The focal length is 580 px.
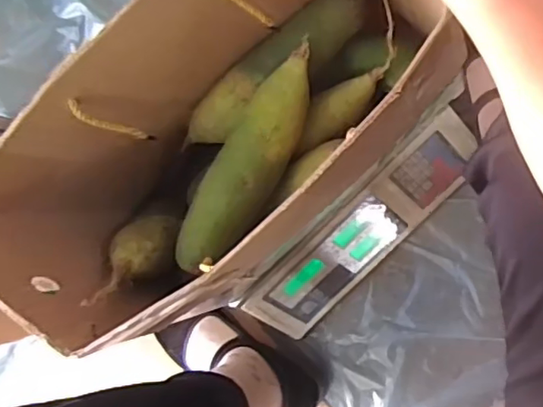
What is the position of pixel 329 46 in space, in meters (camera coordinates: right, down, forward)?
(0.055, -0.142, 0.528)

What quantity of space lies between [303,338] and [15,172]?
1.330ft

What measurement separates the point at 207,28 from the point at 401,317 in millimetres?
416

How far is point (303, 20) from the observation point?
0.539m

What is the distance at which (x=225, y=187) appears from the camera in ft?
1.696

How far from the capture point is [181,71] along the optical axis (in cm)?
51.8

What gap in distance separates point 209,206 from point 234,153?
4.9 cm

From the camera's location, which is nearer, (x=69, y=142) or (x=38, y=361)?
(x=69, y=142)

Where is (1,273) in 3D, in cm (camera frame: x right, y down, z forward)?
(-18.4, 5.1, 48.1)

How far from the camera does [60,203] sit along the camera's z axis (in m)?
0.510

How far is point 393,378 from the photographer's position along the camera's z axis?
714mm

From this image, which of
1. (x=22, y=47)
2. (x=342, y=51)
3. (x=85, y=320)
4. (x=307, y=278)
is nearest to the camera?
(x=85, y=320)

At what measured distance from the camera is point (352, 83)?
546 millimetres

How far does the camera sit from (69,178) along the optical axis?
509 mm

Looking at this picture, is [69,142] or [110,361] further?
[110,361]

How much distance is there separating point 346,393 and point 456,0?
0.600 m

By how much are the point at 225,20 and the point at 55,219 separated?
0.207 meters

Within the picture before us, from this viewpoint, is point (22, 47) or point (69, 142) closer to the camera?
point (69, 142)

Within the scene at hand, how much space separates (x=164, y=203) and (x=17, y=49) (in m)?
0.424

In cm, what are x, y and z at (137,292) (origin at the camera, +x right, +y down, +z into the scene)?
(-10.1, 7.2, 51.3)

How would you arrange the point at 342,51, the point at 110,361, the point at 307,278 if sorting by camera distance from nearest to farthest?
the point at 342,51 → the point at 307,278 → the point at 110,361

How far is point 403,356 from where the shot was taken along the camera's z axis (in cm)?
71.3

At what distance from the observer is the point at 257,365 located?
0.672 meters
